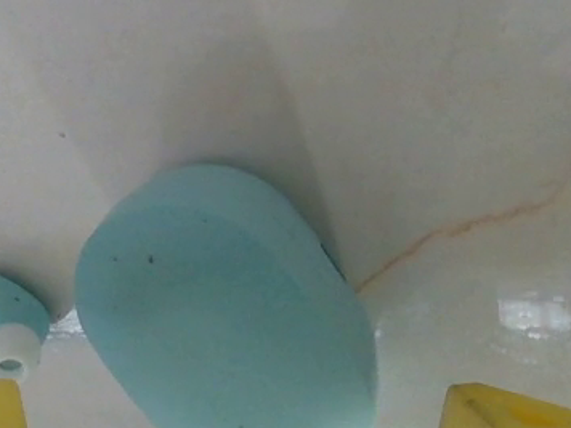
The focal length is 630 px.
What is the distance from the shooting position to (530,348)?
12.0 centimetres

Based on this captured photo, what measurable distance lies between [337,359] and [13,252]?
0.07 metres

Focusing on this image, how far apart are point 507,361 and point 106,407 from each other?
0.288 ft

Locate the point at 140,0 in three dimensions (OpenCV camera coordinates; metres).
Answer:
(-0.025, -0.036, 0.104)

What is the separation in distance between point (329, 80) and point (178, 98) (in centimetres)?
2.7

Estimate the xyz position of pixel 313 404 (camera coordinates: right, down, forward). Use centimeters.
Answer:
(0.4, 3.0, 10.3)

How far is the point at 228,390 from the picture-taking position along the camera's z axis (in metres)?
0.10

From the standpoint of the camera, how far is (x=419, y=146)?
0.352 ft

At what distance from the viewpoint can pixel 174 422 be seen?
111 millimetres

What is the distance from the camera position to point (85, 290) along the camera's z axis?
0.11m

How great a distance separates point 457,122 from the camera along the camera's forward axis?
4.12 inches

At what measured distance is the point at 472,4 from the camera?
9.7 cm

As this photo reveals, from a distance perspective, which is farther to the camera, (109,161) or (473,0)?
(109,161)

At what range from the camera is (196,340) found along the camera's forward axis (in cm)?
10.2

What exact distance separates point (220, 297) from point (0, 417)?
36 mm

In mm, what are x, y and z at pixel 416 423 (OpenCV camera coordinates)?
(26, 42, 132)

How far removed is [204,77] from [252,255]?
0.03m

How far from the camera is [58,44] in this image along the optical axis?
110 millimetres

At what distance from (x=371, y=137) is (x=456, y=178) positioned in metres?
0.02

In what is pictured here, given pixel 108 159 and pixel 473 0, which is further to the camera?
pixel 108 159
